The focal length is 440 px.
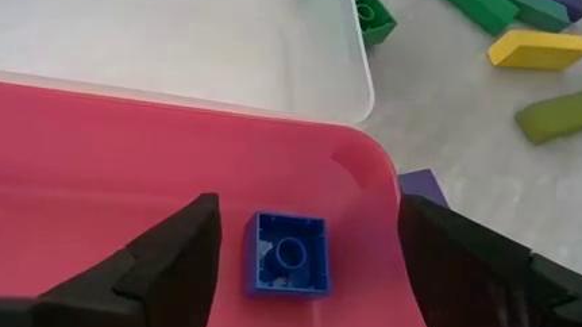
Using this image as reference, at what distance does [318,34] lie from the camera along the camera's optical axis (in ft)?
0.783

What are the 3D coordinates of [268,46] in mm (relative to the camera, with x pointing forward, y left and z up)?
(262, 14, 71)

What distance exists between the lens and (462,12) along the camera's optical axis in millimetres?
351

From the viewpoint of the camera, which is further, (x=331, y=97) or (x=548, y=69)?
(x=548, y=69)

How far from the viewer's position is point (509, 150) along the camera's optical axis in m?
0.297

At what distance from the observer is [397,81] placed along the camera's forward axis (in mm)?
289

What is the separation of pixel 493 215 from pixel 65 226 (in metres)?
0.231

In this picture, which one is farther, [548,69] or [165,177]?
[548,69]

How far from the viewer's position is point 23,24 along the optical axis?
21.0 centimetres

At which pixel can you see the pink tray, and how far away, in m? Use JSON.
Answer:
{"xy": [24, 204], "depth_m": 0.175}

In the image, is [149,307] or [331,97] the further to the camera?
[331,97]

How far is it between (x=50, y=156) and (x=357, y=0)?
8.00 inches

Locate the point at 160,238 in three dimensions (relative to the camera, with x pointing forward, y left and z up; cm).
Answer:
(7.9, 2.4, -1.4)

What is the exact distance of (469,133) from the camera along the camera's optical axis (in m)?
0.291

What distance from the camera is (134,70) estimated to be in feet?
0.729

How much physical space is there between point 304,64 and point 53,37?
0.137 meters

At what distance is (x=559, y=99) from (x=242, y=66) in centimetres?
22.7

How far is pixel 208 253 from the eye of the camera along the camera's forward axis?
9.2 cm
